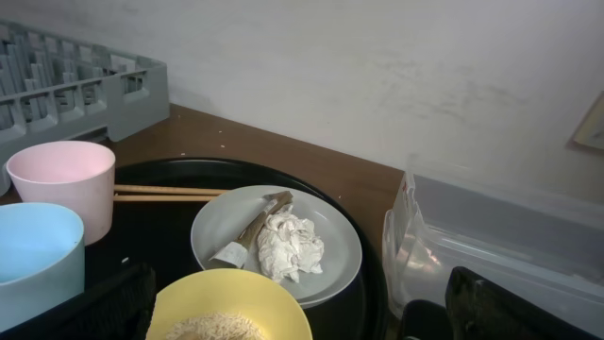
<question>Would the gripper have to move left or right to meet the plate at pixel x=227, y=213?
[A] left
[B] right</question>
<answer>[A]</answer>
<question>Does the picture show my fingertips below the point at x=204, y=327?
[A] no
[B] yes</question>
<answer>[A]</answer>
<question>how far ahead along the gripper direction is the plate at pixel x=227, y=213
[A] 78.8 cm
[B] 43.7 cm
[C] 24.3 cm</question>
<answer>[C]</answer>
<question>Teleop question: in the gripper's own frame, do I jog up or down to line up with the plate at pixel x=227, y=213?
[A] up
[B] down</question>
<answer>[B]</answer>
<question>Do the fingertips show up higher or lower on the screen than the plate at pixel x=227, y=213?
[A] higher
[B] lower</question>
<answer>[B]</answer>
